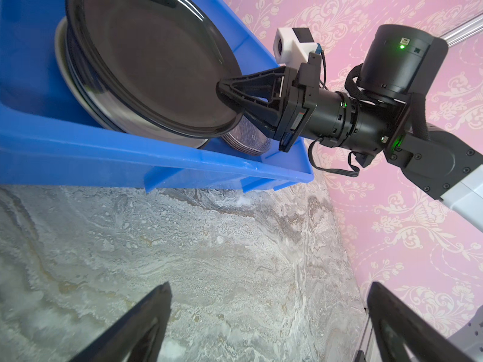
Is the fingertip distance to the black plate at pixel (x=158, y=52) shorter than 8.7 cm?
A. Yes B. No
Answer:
B
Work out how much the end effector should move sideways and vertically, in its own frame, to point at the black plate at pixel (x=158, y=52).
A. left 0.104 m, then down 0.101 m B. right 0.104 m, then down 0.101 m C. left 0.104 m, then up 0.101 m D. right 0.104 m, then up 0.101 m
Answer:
C
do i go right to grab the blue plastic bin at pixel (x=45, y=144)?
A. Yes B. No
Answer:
B
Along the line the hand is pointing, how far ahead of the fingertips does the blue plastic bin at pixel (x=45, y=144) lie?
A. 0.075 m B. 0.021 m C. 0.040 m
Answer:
B
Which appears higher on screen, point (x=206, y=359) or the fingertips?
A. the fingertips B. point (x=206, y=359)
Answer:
A
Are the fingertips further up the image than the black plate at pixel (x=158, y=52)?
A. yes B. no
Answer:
B
